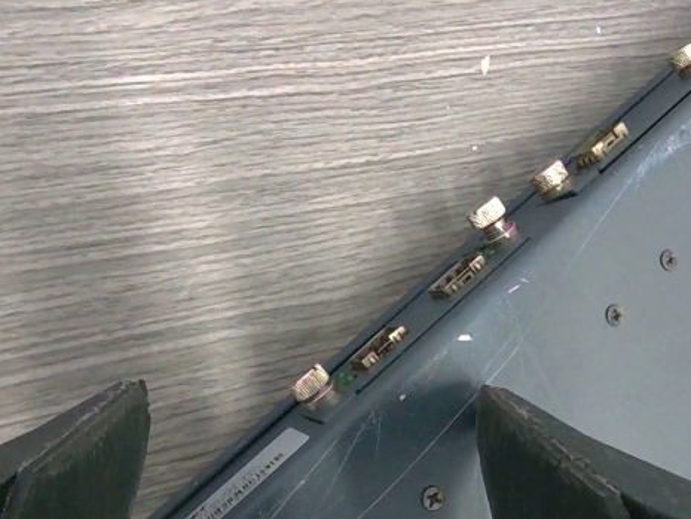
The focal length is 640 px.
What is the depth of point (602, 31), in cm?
22.0
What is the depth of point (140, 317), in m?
0.170
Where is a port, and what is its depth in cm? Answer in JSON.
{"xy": [384, 341], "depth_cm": 16.4}
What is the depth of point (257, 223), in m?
0.181
